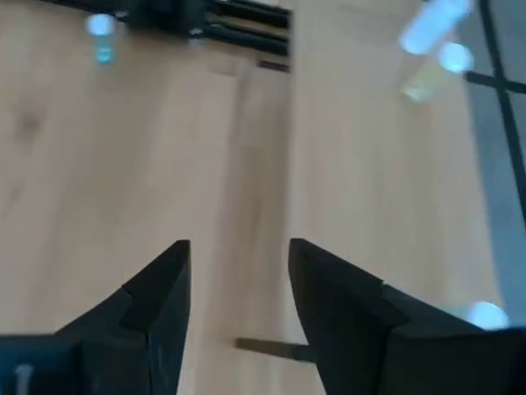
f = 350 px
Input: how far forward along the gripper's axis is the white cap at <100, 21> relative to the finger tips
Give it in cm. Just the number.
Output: 39.0
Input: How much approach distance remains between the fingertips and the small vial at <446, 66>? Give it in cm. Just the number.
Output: 23.5
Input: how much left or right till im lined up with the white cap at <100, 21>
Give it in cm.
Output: left 15.0
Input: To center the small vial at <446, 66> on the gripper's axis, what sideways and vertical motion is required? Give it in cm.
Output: right 19.8 and up 5.2
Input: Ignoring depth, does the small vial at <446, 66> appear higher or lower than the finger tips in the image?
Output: higher
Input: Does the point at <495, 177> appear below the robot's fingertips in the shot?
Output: no
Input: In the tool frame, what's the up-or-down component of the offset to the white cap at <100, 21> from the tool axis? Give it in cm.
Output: up 10.3
